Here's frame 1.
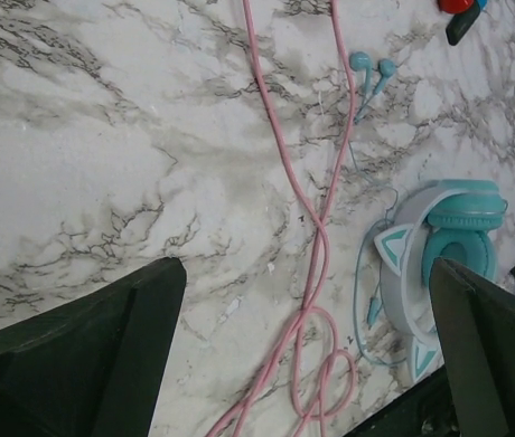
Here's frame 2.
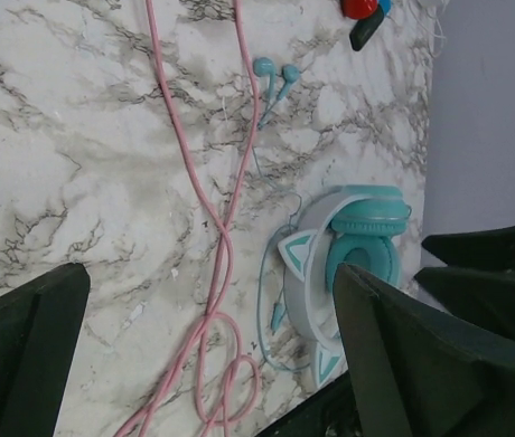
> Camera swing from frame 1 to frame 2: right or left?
right
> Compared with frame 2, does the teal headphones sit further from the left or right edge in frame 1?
left
